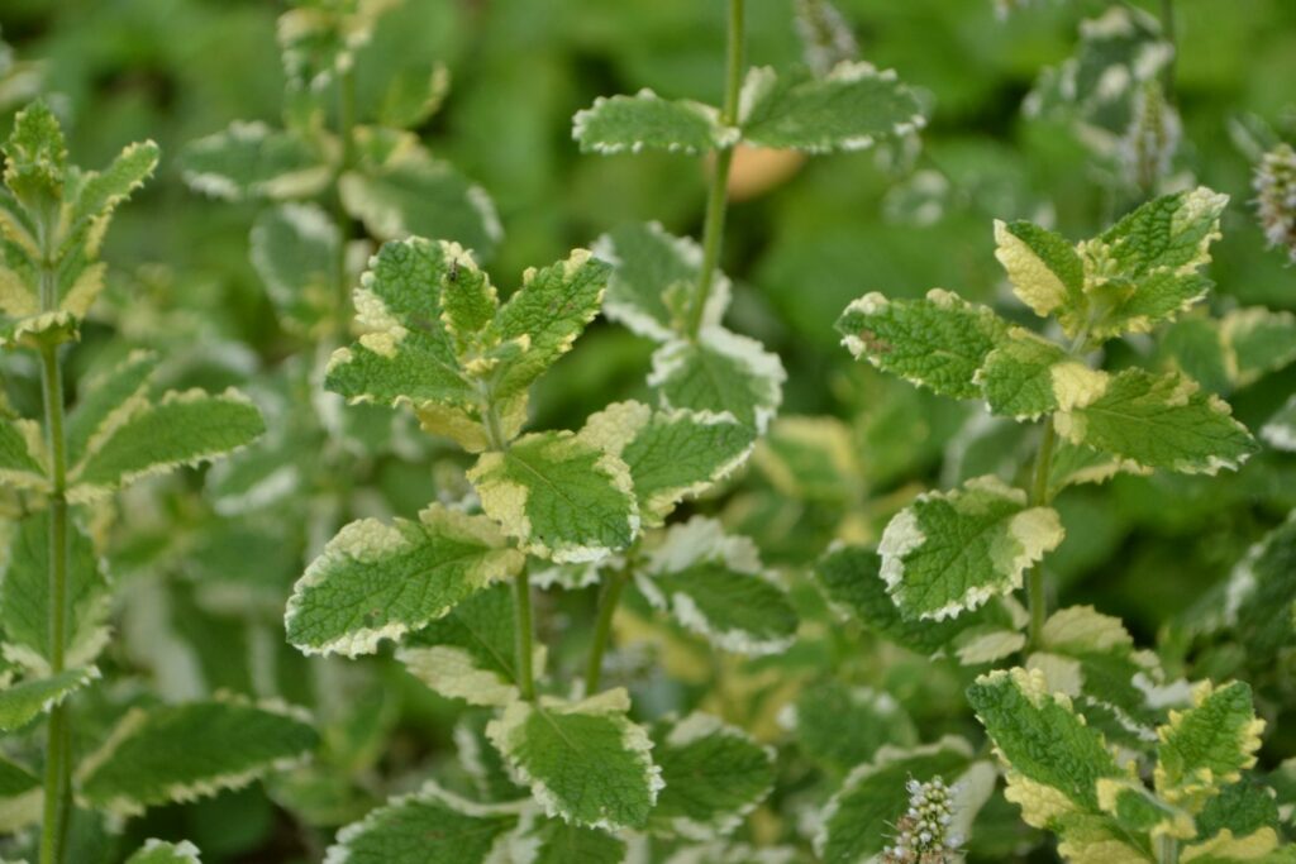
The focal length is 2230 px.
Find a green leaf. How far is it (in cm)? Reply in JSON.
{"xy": [190, 753], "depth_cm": 48.7}
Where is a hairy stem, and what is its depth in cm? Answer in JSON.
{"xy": [338, 209], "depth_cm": 60.4}
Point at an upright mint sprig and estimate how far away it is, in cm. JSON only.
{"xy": [1047, 390], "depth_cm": 40.8}
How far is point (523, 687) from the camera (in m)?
0.447
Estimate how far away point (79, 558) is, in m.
0.477
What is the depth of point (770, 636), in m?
0.463
